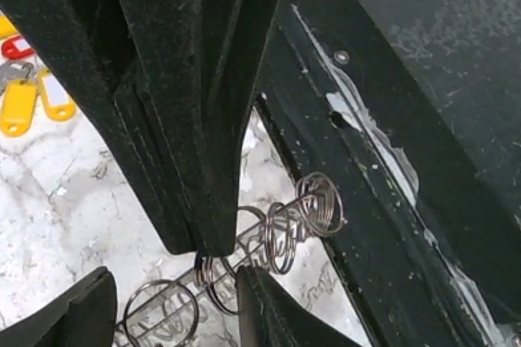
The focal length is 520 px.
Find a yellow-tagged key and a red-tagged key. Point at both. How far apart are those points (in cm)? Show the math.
Yellow-tagged key: pixel (20, 95), depth: about 37.9 cm
Red-tagged key: pixel (12, 48), depth: about 40.0 cm
Difference in the image plane: about 4.3 cm
Depth difference = 40.0 - 37.9 = 2.1 cm
Straight-line distance = sqrt(difference in the image plane^2 + depth difference^2) = sqrt(4.3^2 + 2.1^2) = 4.8 cm
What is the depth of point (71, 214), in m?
0.34
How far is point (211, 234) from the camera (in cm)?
12.4
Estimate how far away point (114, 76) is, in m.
0.10
